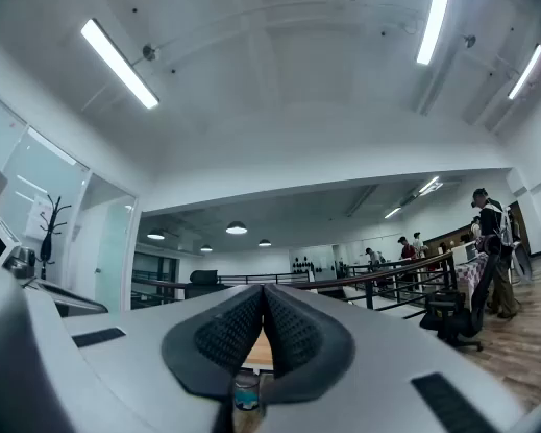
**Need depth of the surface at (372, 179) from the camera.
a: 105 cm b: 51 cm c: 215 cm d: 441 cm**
c

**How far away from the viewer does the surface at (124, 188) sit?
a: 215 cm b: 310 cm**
a

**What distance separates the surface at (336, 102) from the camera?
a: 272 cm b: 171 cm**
a

